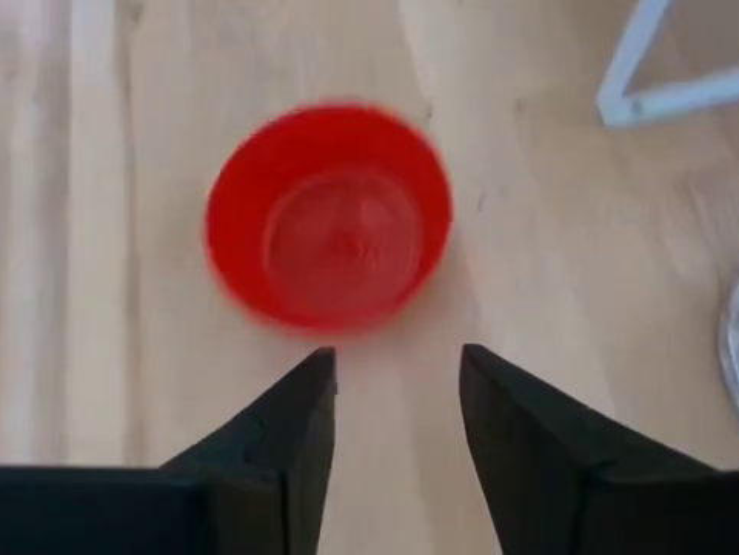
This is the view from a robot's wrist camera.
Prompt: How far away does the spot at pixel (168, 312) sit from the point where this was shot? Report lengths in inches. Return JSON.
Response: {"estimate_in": 10.9}

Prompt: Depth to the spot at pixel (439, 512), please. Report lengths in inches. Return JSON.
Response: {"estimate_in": 8.9}

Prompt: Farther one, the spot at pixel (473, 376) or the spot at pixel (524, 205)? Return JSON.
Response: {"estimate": "spot at pixel (524, 205)"}

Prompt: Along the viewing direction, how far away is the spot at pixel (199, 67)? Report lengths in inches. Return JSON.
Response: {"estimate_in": 12.9}

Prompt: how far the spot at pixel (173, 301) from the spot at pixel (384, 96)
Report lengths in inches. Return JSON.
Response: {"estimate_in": 6.8}

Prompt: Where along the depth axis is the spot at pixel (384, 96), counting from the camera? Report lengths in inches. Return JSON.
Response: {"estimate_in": 11.7}

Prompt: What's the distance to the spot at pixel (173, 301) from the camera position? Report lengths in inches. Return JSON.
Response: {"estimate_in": 10.9}

